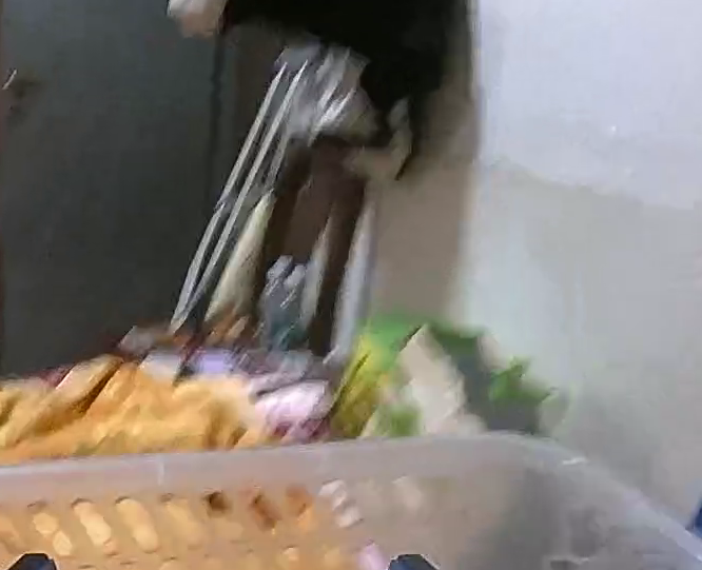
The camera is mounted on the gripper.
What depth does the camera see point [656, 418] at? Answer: 3.2 ft
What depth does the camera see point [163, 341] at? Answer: 5.6 ft
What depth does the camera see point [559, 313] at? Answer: 3.8 ft
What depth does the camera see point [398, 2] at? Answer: 4.3 ft
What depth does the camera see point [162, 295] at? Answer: 8.9 ft
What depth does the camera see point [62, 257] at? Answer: 8.4 ft
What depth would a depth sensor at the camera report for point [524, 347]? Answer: 4.0 ft
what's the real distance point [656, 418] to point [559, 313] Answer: 0.8 ft
